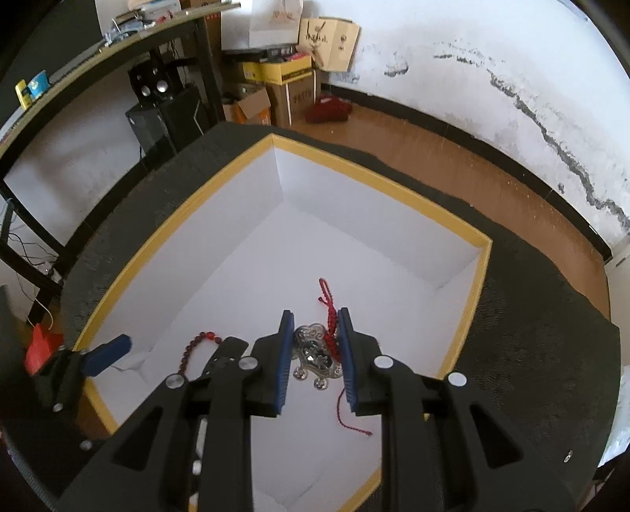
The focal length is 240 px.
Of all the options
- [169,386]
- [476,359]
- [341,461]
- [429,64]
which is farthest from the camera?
[429,64]

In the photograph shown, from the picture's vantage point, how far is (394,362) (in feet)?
0.255

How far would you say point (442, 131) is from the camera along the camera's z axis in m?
1.163

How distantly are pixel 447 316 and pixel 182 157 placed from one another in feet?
1.626

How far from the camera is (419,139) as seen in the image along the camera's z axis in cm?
116.8

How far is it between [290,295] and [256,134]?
0.341 meters

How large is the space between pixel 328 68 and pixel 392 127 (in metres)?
0.513

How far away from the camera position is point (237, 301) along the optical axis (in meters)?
0.256

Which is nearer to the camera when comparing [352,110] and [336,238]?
[336,238]

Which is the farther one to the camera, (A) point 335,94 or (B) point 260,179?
(A) point 335,94

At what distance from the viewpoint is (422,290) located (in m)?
0.258

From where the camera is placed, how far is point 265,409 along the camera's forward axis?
0.214 feet

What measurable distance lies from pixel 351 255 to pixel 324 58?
1.325 m

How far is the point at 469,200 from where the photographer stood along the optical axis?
3.128 feet

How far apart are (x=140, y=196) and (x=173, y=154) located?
0.656m

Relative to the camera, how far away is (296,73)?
3.046ft

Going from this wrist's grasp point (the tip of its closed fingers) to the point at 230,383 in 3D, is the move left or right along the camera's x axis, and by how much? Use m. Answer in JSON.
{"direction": "left", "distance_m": 0.029}

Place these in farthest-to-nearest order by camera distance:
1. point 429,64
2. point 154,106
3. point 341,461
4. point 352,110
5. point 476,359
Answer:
point 352,110
point 429,64
point 154,106
point 476,359
point 341,461

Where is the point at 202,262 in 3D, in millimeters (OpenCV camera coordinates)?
(-126, 6, 245)

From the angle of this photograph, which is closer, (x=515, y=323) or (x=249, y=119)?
(x=515, y=323)

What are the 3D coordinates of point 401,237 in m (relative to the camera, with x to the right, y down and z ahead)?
(0.087, -0.021, 0.238)

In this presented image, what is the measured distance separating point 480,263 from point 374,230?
120 millimetres

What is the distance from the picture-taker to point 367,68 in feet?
3.598

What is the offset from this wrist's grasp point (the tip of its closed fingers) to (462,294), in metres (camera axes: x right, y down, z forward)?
(0.122, -0.005, 0.048)

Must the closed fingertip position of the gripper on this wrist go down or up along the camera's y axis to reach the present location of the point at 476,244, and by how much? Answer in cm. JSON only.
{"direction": "up", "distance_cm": 4.8}

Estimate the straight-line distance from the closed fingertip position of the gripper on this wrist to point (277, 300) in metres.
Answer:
0.135

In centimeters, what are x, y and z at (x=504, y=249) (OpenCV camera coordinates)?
(29.0, -1.3, 29.1)
